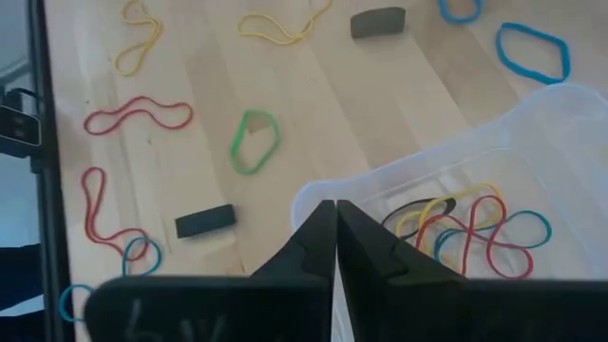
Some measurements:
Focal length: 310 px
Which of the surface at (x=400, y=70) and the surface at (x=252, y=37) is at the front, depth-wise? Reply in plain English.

the surface at (x=400, y=70)

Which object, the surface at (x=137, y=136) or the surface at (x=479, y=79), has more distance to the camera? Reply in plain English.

My answer is the surface at (x=137, y=136).

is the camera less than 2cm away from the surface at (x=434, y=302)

No

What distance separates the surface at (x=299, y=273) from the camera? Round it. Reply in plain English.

Around 6cm.

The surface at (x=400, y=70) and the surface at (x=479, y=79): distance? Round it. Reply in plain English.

I get 7cm.

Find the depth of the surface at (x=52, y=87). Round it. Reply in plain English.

About 41cm from the camera.

